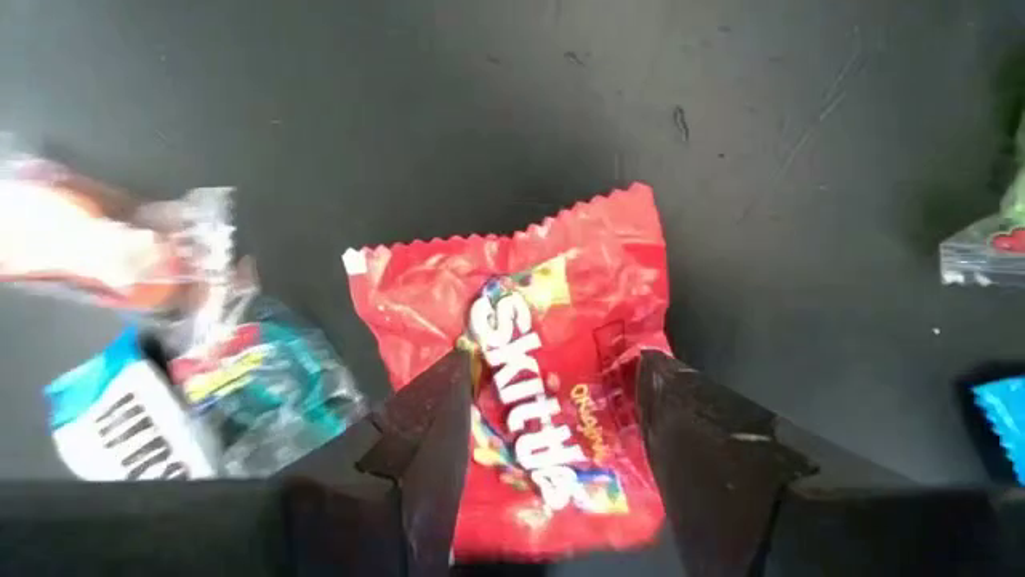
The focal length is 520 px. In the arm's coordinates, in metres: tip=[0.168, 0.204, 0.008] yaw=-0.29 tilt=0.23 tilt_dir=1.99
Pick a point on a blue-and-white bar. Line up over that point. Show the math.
Blue-and-white bar: pixel (122, 423)
Going straight down, the gripper lands at: (561, 375)
Error right in the image: about -0.094 m
Error up in the image: about -0.013 m
Image right, in the arm's axes = (cos(yaw), sin(yaw)) = (cos(-0.29), sin(-0.29)) = (0.958, -0.286)
Image up, in the arm's axes = (-sin(yaw), cos(yaw)) = (0.286, 0.958)
Move = error right * image right + error up * image up = -0.094 * (0.958, -0.286) + (-0.013) * (0.286, 0.958) = (-0.094, 0.014) m
Target = tip + move = (0.168, 0.204) + (-0.094, 0.014) = (0.074, 0.218) m
Distance to move = sqrt((-0.094)^2 + 0.014^2) = 0.095 m
Lined up before moving (within 0.02 m)? 0.095 >= 0.02, so no
